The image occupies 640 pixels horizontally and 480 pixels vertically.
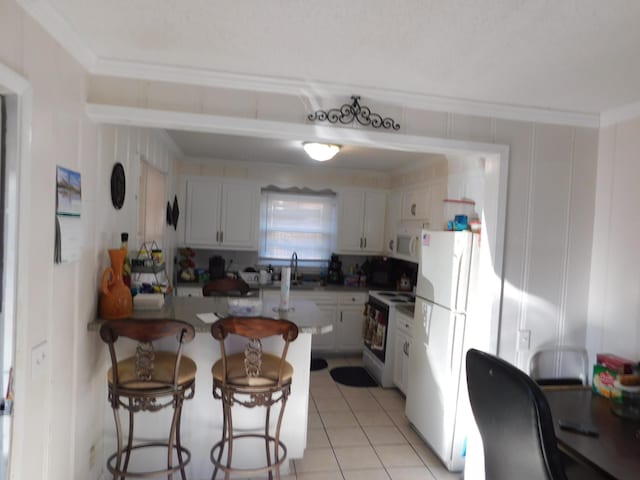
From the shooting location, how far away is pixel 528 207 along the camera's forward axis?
242 cm

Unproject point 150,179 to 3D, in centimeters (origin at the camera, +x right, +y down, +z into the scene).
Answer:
(-139, -50, 329)

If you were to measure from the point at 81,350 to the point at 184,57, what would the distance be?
1.53m

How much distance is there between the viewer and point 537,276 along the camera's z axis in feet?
8.05

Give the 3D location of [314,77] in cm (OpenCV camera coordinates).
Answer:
(-3, -83, 206)

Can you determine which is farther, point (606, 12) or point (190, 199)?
point (190, 199)

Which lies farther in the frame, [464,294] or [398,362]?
[398,362]

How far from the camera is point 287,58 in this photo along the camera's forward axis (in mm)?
1852

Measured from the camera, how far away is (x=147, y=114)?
6.52 ft

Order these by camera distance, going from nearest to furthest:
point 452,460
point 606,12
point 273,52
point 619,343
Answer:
point 606,12 → point 273,52 → point 619,343 → point 452,460

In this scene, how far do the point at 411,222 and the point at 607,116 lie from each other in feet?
7.06

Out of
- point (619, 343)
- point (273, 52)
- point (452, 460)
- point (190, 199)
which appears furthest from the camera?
point (190, 199)

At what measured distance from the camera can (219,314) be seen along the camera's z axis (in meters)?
2.56

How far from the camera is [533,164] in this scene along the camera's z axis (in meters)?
2.41

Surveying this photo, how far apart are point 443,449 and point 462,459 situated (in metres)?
0.14

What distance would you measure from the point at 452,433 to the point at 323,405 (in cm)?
125

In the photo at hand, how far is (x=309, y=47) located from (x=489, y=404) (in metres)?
1.64

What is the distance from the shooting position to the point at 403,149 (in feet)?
7.61

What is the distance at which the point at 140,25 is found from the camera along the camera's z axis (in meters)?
1.62

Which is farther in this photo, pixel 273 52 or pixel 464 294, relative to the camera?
pixel 464 294

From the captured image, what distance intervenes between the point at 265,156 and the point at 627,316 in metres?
3.46

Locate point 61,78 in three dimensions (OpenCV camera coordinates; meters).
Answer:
(-1.07, -0.67, 1.66)

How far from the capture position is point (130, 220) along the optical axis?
2.71m
